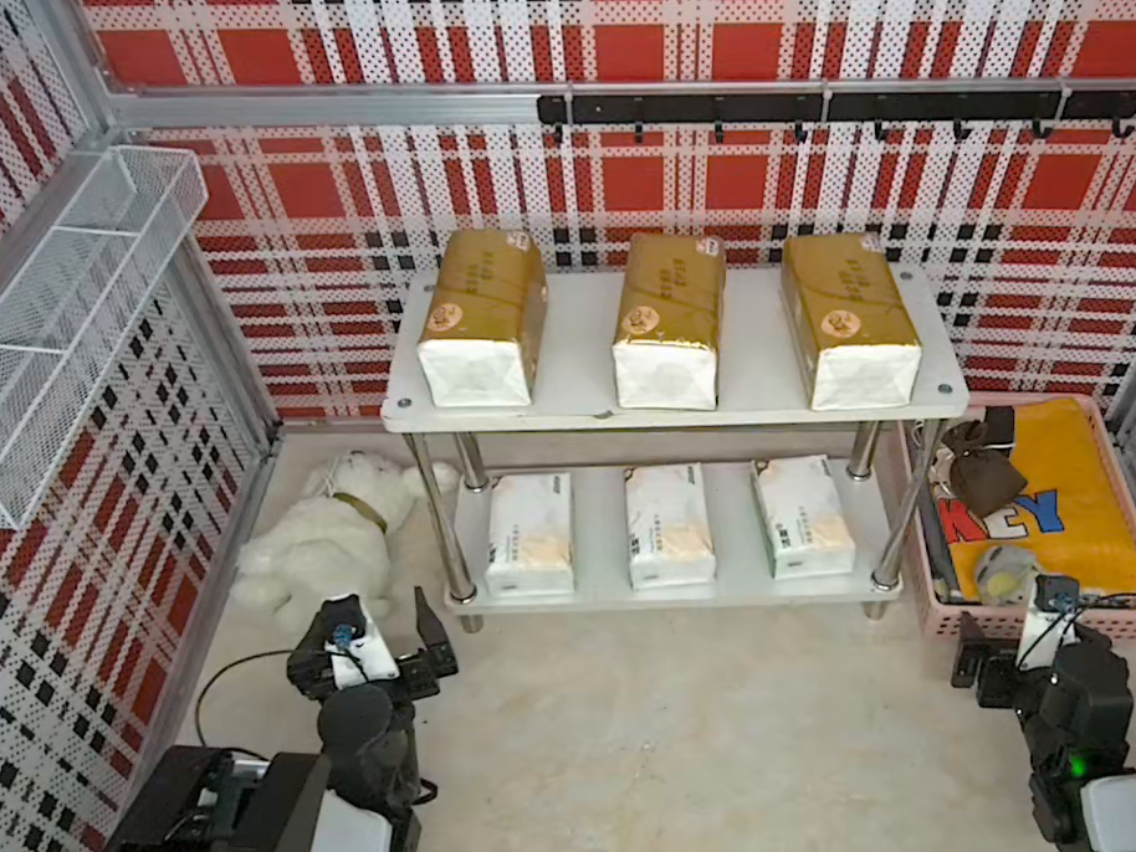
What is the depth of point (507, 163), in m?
0.993
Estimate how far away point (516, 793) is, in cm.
91.3
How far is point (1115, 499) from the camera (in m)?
1.059
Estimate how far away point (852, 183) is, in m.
1.023
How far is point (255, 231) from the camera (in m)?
1.056
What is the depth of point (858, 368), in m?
0.726
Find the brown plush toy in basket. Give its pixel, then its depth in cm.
(984, 480), 104.4 cm
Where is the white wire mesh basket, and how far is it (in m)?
(29, 369), 0.757 m
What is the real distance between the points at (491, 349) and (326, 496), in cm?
42.6
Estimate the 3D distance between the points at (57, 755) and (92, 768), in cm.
5.8
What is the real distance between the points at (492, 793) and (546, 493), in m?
0.319
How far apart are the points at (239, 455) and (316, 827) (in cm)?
85.3
